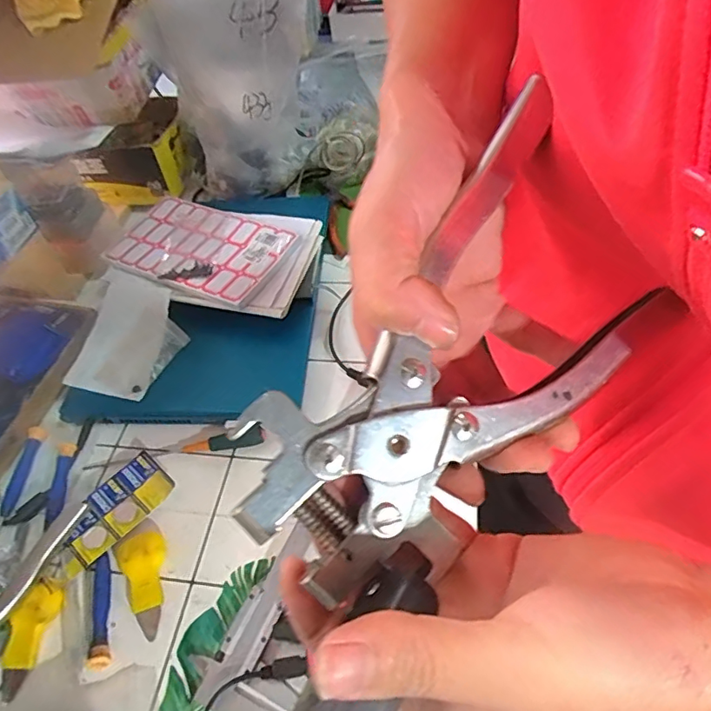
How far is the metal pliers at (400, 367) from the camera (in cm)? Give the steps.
Opposite edges: (542, 75), (232, 438)
Actual size across the view ≈ 17.0 cm
Apparent size = √((542 - 232)² + (438 - 75)²) = 477 px
Focal length ≈ 530 px
Depth = focal length × actual size / apparent size = 530 × 17.0 / 477 = 18.9 cm
